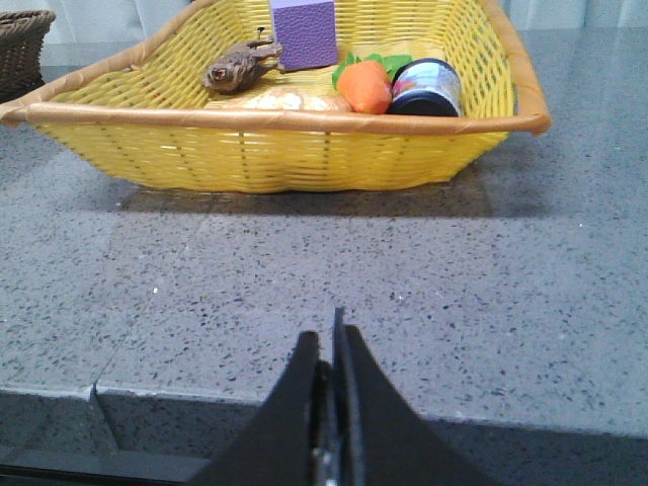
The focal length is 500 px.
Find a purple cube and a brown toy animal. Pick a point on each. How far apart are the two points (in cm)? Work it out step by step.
Purple cube: pixel (302, 22), depth ≈ 48.3 cm
Brown toy animal: pixel (237, 70), depth ≈ 45.0 cm
Difference in the image plane ≈ 8.0 cm
Depth difference = 48.3 − 45.0 = 3.3 cm
Total distance = √(difference in the image plane² + depth difference²) = √(8.0² + 3.3²) = 8.7 cm
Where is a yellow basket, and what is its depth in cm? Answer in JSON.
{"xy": [136, 111], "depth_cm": 25.7}
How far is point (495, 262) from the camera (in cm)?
24.3
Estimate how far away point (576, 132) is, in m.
0.37
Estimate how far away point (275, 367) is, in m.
0.20
